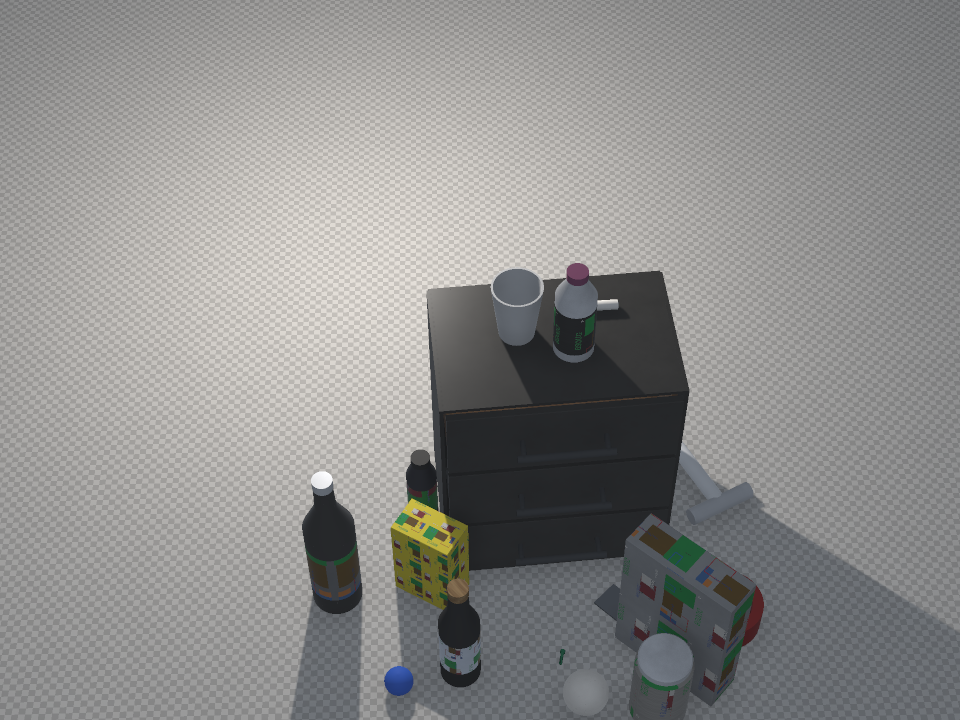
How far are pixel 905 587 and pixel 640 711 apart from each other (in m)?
0.485

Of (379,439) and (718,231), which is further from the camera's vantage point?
(718,231)

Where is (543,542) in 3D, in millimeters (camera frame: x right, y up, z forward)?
(96, -277, 2477)

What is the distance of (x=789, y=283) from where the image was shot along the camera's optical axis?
2898 millimetres

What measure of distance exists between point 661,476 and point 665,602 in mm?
193

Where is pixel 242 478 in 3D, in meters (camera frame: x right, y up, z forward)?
(-0.384, -0.192, 2.641)

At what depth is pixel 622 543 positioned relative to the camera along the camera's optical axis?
8.209 ft

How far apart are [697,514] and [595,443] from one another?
34.7 centimetres

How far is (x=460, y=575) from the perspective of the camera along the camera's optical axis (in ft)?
8.042

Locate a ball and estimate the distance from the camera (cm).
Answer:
[398, 680], 236.5 cm

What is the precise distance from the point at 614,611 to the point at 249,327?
2.729 ft

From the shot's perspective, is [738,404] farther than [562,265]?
No

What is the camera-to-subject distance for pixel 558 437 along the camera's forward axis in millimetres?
2271

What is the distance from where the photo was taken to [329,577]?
239.9 centimetres

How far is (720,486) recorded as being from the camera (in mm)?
2624

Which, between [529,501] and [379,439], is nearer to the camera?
[529,501]

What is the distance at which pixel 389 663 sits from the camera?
2.428 m

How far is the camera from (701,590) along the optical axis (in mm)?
2191
